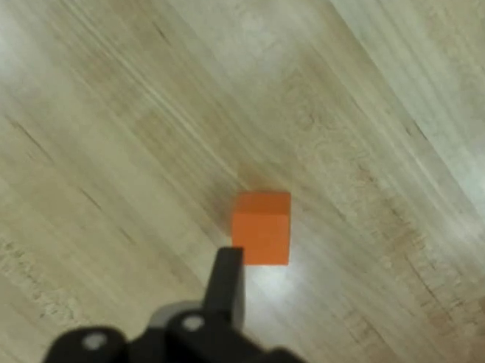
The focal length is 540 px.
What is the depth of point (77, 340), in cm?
10.5
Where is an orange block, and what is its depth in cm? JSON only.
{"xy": [264, 231], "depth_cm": 23.7}
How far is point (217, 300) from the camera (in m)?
0.125
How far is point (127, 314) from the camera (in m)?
0.287
